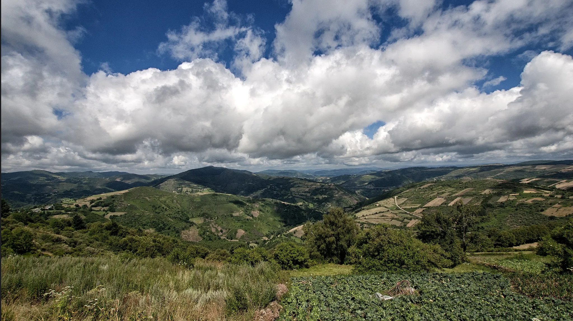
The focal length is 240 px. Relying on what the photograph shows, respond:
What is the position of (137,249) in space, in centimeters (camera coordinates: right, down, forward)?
(-3768, 2267, 6203)

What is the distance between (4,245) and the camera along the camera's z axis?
33.1 m

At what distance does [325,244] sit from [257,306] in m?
29.2

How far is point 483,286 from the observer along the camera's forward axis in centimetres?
1714

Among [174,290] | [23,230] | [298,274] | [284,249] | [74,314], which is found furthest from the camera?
[23,230]

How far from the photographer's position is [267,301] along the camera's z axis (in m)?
13.1

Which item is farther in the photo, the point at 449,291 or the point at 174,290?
the point at 449,291

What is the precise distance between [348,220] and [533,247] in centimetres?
3701

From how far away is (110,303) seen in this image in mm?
10961

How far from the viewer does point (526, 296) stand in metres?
15.4

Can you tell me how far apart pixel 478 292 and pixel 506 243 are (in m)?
62.7

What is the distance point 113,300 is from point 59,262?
6.76m

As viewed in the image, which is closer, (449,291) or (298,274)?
(449,291)

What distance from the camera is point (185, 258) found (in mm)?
22391

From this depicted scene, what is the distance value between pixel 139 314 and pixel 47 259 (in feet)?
32.0

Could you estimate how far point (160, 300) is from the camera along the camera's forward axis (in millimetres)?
11211

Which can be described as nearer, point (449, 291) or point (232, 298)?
point (232, 298)

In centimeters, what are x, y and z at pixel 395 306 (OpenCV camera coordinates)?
(628, 840, 1414)

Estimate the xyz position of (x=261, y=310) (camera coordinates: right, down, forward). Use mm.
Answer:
(-1296, 7724, 12586)

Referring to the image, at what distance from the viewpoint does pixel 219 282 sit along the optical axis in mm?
14242

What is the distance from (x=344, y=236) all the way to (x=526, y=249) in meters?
31.4

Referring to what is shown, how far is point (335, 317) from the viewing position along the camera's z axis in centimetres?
1306

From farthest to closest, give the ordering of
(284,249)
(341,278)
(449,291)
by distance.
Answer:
(284,249), (341,278), (449,291)
